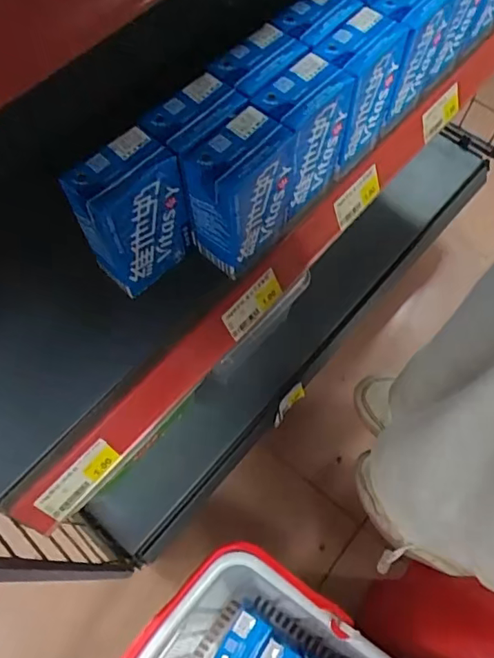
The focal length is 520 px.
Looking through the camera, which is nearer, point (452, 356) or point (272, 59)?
point (272, 59)

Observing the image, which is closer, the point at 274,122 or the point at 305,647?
the point at 274,122

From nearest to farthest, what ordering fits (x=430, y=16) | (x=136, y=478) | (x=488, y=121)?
(x=430, y=16) → (x=136, y=478) → (x=488, y=121)

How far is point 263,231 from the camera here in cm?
39.2

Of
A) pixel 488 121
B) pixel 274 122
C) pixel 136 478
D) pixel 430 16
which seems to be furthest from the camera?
pixel 488 121

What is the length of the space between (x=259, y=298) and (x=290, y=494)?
41.2 cm

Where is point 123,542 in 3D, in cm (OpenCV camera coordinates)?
(-13.8, 23.9, 58.4)

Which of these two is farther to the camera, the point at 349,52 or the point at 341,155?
the point at 341,155

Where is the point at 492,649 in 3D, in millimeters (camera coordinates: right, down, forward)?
(186, 244, 396)

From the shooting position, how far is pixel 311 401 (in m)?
0.786

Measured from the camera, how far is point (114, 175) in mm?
325

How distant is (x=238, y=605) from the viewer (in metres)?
0.663

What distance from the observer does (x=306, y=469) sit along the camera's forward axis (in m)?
0.761

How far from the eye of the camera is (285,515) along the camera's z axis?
0.735 meters

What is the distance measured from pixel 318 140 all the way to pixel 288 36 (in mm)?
76

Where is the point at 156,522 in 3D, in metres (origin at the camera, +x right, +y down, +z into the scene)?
(-0.103, 0.222, 0.599)

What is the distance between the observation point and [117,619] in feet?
2.351

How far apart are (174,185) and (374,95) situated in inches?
7.02

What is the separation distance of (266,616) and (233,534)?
11.0cm

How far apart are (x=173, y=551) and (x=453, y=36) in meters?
0.669

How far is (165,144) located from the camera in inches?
13.18

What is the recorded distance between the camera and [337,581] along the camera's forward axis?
2.283ft

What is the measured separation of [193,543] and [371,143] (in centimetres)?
55.2
